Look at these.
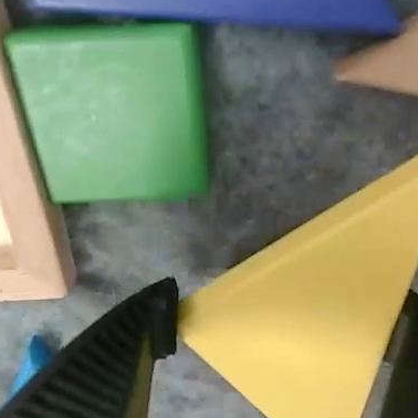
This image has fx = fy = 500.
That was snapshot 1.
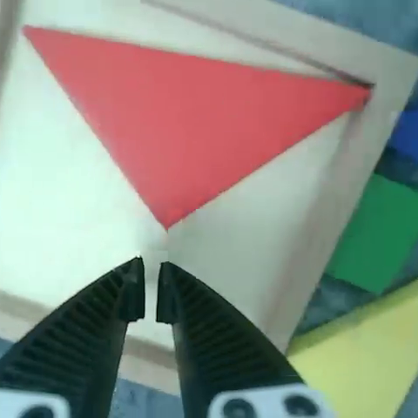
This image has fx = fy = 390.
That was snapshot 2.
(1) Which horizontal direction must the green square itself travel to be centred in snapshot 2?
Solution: Left
